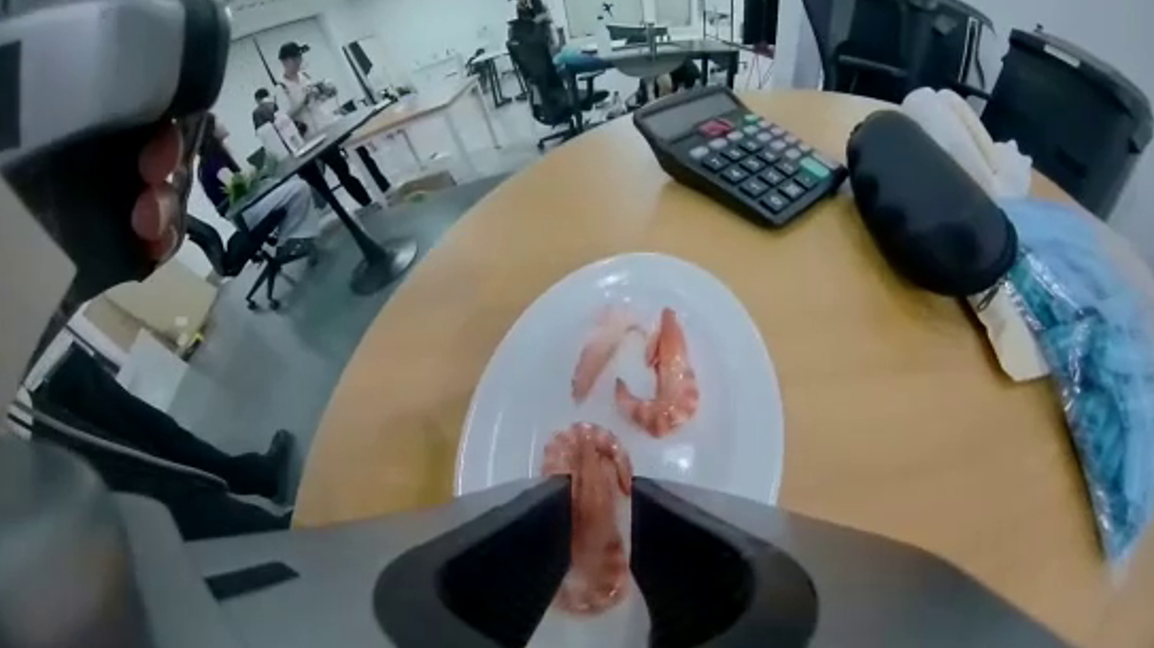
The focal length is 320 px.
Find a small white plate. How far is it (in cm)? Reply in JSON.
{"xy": [727, 451], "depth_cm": 11.4}
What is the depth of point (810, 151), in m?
0.21
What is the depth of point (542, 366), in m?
0.14
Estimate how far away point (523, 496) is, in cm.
9.0
